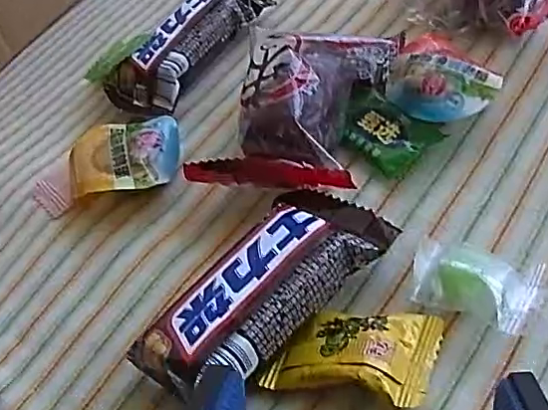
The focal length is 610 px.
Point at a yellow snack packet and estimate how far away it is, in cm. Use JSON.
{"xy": [383, 352], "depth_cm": 14.8}
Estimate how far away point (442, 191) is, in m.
0.19
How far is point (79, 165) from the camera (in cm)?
20.0
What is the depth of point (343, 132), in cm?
20.3
